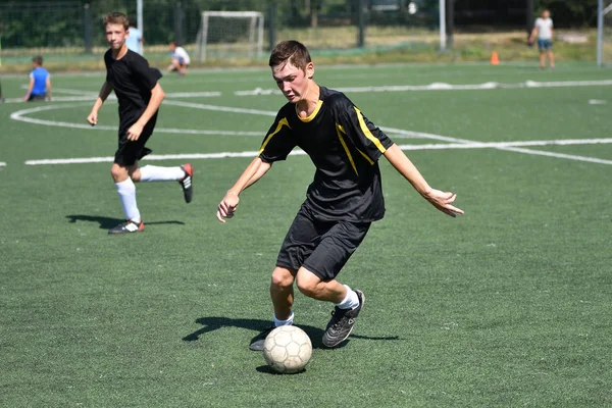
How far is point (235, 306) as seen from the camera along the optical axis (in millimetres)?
7172

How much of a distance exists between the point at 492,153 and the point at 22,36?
34338mm

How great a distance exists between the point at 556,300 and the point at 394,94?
19.3m

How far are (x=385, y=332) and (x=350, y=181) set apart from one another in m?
1.03

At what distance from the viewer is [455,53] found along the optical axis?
4497cm

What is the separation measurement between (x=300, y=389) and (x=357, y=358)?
62cm

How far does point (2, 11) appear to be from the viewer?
45781 mm

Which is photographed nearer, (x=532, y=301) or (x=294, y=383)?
(x=294, y=383)

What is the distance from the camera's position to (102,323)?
6.73m

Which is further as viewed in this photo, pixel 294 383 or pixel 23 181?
pixel 23 181

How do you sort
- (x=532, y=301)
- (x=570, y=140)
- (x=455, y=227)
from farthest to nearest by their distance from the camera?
(x=570, y=140) > (x=455, y=227) > (x=532, y=301)

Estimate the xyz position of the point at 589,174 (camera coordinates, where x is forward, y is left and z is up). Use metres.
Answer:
(12.94, -3.50, 0.36)

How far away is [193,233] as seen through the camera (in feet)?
32.4

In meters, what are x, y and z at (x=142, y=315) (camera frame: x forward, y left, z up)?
(6.93, 1.09, -0.74)

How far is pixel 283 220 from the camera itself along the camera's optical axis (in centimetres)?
1052

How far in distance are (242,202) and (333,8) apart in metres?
39.9

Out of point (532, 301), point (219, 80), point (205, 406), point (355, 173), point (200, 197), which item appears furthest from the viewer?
point (219, 80)

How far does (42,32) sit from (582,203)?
1500 inches

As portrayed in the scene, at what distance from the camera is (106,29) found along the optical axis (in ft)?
31.5

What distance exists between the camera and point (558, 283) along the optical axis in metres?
7.67

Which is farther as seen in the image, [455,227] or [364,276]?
[455,227]

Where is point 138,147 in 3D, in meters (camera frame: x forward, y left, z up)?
(10.12, 1.63, 0.55)

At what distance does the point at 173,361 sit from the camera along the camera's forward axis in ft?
19.3
